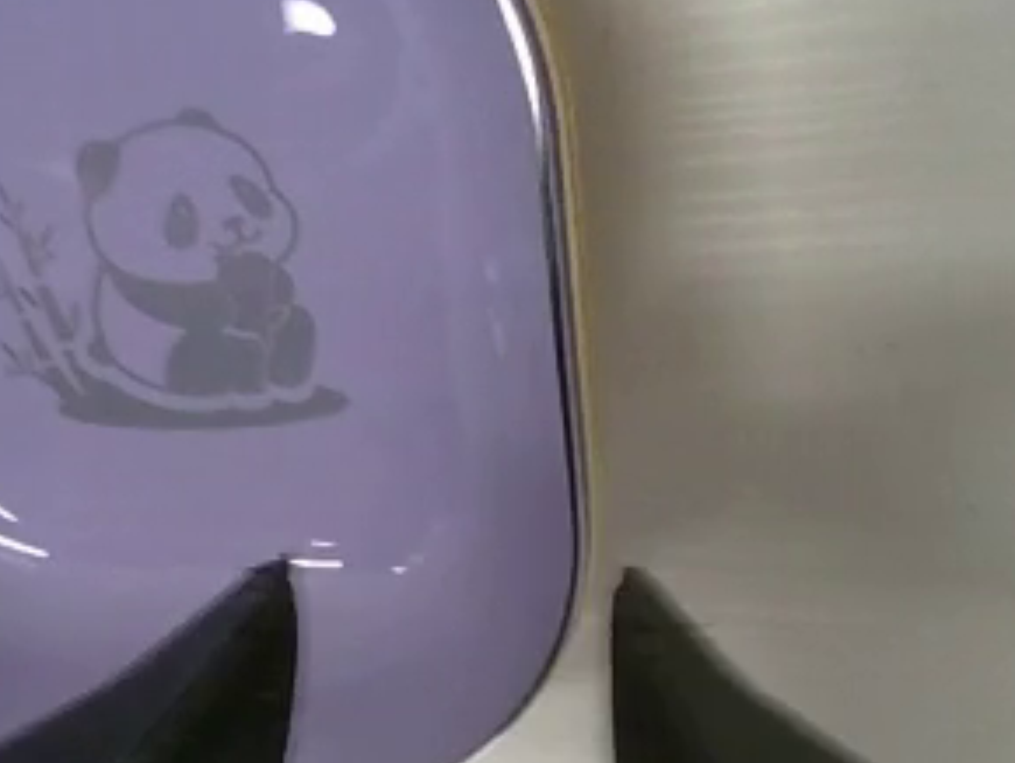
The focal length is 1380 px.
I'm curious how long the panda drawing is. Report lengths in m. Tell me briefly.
I make the panda drawing about 0.047 meters.
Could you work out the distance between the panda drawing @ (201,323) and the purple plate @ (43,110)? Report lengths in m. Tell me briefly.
Approximately 0.039 meters.
